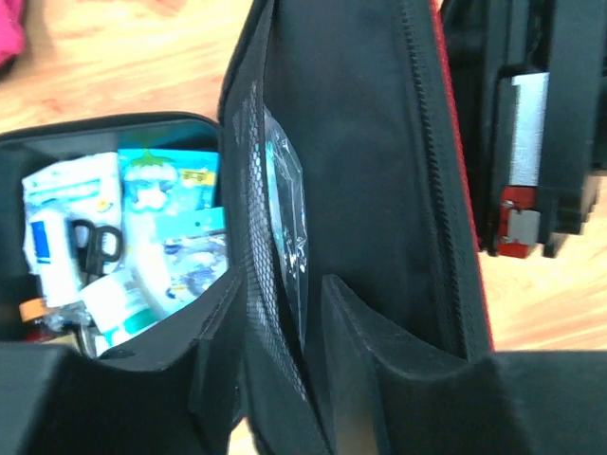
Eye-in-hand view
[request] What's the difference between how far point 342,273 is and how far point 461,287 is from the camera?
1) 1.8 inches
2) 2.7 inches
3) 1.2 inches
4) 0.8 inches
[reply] 1
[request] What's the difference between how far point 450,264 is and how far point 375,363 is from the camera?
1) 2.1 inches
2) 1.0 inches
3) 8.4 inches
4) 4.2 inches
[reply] 2
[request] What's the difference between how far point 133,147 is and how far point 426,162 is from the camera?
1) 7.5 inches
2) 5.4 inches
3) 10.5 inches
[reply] 3
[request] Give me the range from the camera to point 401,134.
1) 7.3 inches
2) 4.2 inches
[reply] 2
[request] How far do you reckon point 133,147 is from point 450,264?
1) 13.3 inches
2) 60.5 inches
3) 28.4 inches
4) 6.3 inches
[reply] 1
